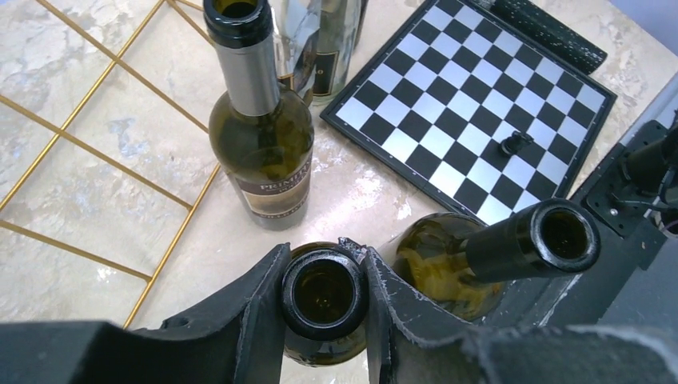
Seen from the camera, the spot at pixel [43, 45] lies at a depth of 44.2 centimetres.
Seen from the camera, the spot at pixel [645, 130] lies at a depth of 50.4 centimetres.
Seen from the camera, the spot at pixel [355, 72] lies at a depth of 48.3 centimetres.
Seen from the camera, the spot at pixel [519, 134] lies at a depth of 41.9 centimetres.
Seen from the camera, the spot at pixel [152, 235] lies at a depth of 38.7 centimetres.
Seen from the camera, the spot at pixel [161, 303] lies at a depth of 36.6 centimetres.
